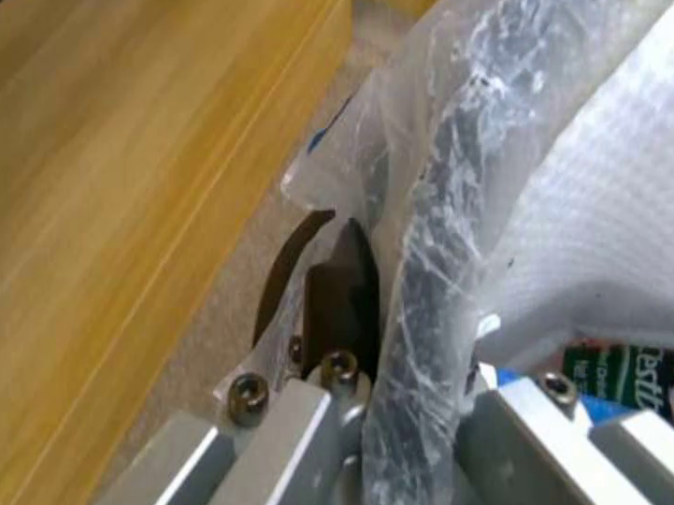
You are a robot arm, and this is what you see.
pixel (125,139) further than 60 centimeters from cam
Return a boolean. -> False
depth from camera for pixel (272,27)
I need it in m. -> 0.516 meters.
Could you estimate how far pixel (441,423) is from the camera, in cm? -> 9.1 centimeters.
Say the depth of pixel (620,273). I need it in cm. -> 13.1 centimeters.
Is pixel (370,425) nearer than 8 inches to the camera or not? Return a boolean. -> True
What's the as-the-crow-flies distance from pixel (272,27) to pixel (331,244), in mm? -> 428 millimeters.
